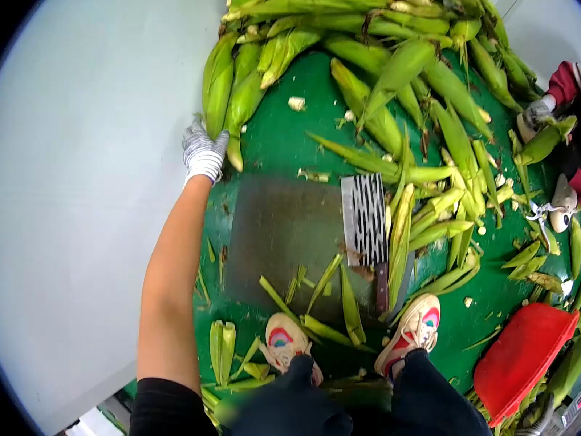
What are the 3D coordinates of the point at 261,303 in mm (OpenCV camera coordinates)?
(-74, 210, 520)

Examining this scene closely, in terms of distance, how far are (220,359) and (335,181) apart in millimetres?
570

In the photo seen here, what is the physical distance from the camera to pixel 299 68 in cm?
51.8

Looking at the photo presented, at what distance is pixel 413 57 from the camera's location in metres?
0.327

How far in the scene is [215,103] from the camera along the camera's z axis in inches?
17.22

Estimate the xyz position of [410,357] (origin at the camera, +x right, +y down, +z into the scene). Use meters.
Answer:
(0.206, 0.251, 0.298)

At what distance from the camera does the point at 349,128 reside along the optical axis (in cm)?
49.8

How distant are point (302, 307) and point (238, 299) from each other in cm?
16.3

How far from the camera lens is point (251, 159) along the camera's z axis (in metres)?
0.535

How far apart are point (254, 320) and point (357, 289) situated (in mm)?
272

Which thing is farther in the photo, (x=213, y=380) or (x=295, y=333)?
(x=213, y=380)

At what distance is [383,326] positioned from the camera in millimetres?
475

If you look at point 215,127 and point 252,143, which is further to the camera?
point 252,143

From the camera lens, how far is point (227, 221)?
0.536 metres

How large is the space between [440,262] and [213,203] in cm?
59.1

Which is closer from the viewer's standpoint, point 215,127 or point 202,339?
point 215,127

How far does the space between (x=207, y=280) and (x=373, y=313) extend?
16.73 inches

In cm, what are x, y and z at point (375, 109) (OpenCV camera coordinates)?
(17.2, -22.7, 40.0)

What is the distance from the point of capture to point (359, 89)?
1.357 ft

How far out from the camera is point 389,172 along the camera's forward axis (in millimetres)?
443

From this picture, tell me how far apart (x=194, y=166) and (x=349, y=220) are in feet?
1.089
